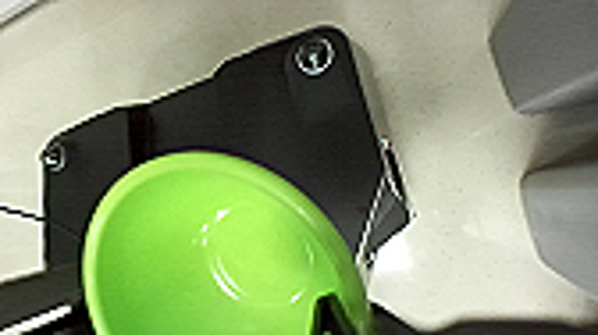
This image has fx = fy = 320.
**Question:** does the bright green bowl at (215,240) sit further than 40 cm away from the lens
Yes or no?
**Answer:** no

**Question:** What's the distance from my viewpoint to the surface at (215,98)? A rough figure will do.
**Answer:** about 56 cm

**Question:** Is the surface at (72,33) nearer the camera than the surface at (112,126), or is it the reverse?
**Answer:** the surface at (112,126)

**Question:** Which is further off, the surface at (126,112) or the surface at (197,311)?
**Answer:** the surface at (126,112)

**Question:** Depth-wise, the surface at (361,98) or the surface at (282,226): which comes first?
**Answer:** the surface at (282,226)

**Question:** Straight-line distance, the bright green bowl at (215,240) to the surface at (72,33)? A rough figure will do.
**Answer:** about 117 cm

